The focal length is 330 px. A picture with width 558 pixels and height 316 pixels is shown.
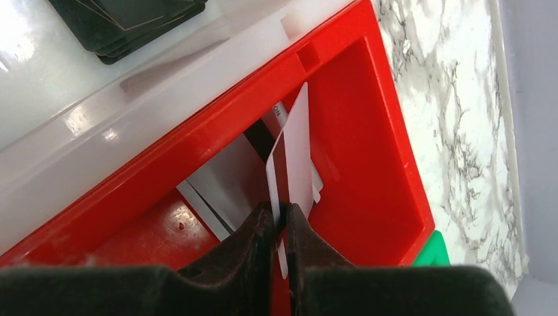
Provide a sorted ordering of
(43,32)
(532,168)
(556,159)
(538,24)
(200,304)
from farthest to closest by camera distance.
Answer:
(532,168) → (556,159) → (538,24) → (43,32) → (200,304)

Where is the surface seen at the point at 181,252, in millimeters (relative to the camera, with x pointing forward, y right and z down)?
(163, -48, 47)

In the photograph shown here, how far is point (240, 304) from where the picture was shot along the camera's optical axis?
0.216 ft

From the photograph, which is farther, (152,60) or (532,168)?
(532,168)

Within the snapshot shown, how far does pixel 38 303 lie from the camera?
0.032m

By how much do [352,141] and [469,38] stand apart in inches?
9.44

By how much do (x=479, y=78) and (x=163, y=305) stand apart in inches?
15.19

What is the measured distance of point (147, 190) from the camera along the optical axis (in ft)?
0.263

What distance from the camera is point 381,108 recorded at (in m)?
0.128

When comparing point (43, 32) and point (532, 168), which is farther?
point (532, 168)

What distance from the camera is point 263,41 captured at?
9.3 cm

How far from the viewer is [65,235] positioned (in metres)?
0.072

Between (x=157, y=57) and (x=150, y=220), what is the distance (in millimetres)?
74

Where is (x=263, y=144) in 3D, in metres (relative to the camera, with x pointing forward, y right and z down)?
(0.175, -0.008, -0.007)

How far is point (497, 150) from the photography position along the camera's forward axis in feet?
1.285

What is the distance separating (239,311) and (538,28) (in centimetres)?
42.9

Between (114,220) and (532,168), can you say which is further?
(532,168)

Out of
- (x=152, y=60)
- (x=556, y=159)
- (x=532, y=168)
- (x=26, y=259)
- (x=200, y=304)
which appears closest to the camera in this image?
(x=200, y=304)

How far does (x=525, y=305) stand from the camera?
540 millimetres

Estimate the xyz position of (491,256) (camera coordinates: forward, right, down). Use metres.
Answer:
(0.438, 0.297, 0.137)

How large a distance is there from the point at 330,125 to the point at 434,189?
0.677ft

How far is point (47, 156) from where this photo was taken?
0.069 meters

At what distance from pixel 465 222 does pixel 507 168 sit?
119 mm
